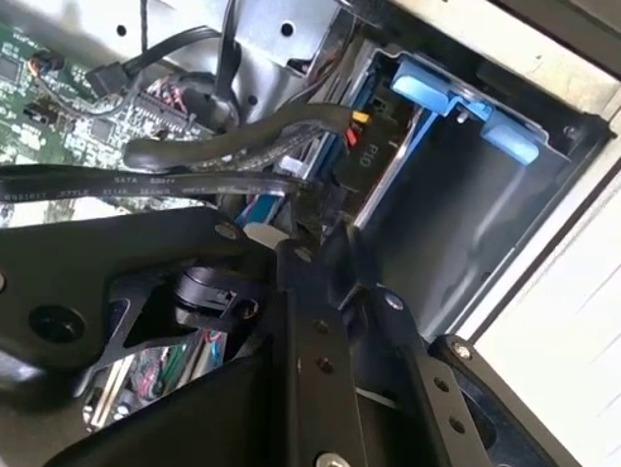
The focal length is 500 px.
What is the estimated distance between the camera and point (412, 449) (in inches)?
3.09

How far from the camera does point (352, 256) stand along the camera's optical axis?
0.430 ft

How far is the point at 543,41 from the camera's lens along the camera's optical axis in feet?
0.41

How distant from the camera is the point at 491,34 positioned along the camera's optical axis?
12.6 centimetres

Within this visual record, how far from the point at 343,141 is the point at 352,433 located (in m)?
0.10

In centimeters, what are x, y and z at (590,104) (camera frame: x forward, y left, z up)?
(13.2, -7.3, 3.3)

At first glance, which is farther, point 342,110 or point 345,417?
point 342,110

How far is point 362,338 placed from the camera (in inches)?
4.35

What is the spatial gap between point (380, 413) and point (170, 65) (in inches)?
9.78

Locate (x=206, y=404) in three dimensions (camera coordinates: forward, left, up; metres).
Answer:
(0.073, 0.015, -0.025)

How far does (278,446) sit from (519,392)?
37.2 cm

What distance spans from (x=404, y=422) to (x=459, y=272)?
0.12 m

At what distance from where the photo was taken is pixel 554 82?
130mm

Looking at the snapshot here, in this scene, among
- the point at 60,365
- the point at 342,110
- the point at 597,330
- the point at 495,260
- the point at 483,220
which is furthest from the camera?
the point at 597,330

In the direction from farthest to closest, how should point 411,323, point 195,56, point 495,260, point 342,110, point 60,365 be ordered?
1. point 195,56
2. point 495,260
3. point 342,110
4. point 411,323
5. point 60,365

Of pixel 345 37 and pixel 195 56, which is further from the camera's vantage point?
pixel 195 56

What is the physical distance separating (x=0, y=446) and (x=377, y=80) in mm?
128

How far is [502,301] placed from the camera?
159 mm

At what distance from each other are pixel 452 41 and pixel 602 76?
40 millimetres

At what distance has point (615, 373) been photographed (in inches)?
14.72

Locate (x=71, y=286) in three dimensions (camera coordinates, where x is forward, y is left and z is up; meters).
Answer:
(0.076, 0.037, -0.008)

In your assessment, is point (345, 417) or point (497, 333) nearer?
point (345, 417)

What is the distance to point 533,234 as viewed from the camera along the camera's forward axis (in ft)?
0.50
